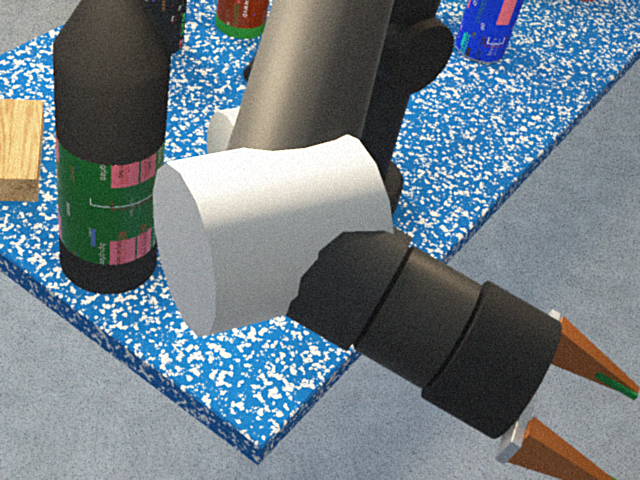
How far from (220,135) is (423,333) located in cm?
40.4

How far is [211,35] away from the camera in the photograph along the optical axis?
1159mm

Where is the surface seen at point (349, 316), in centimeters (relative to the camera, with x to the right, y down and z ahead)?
(1.5, 4.0, 49.3)

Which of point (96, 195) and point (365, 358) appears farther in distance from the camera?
point (365, 358)

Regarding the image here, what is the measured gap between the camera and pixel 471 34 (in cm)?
119.5

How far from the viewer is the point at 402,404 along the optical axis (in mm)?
1778

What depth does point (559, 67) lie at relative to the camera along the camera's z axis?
1.243m

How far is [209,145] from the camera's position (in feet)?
2.862

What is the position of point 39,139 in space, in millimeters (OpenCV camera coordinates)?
(-276, -99, 934)

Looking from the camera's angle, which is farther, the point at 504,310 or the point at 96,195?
the point at 96,195

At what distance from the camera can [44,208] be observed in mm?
911

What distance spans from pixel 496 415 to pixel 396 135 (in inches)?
18.51

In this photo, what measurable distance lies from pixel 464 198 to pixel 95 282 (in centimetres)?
41.0

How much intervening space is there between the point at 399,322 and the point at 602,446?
4.694 feet

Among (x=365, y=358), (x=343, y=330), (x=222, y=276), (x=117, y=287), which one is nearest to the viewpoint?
(x=222, y=276)

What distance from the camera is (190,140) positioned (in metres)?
1.016

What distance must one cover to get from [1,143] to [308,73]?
494mm

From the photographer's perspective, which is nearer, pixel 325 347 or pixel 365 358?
pixel 325 347

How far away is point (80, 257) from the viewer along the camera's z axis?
0.822 metres

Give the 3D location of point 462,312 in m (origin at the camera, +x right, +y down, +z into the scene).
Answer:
(0.074, 0.038, 0.493)

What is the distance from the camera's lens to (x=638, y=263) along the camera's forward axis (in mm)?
2167

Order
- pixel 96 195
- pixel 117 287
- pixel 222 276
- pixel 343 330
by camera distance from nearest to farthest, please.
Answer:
1. pixel 222 276
2. pixel 343 330
3. pixel 96 195
4. pixel 117 287

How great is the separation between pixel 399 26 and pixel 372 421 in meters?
1.059
